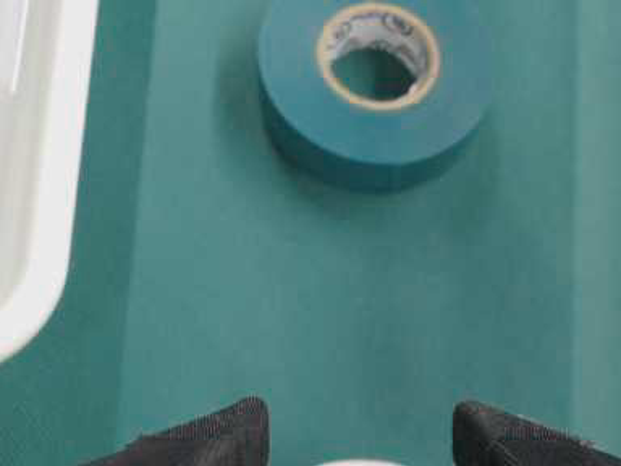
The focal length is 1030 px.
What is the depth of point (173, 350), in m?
0.293
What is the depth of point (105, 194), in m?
0.305
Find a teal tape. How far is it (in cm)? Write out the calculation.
Position in the image: (387, 146)
Edge pixels: (262, 95), (490, 95)
Apparent span = 490 − 262 = 228 px
True span ≈ 6.9 cm
Distance from the camera = focal length × true span ÷ apparent span = 1030 × 6.9 ÷ 228 = 31.2 cm
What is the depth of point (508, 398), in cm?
29.9
